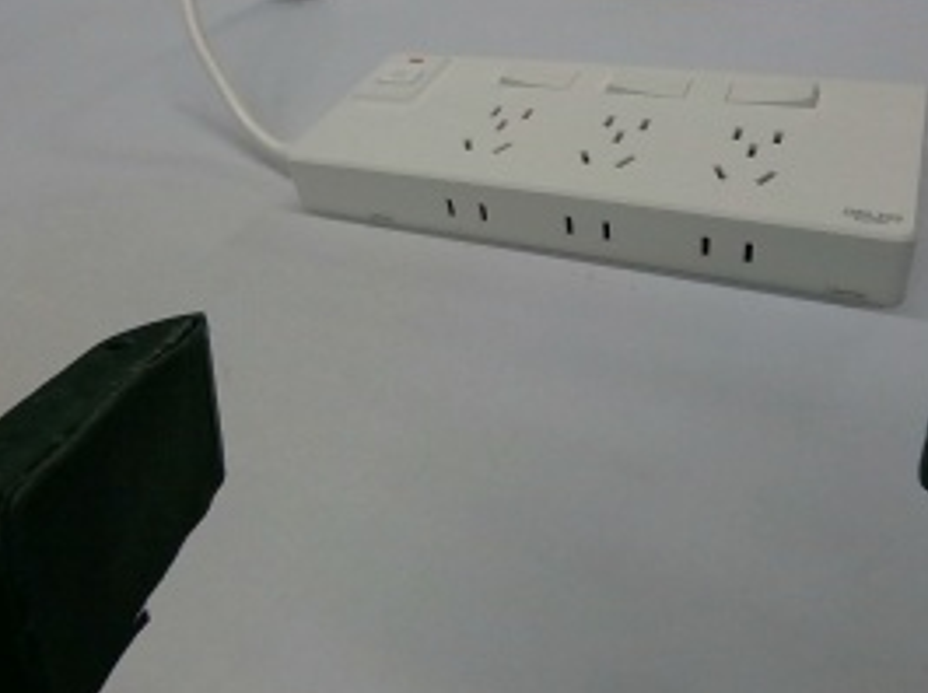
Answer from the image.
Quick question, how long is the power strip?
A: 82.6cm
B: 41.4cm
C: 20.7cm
C

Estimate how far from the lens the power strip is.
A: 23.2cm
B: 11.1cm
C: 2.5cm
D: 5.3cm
A

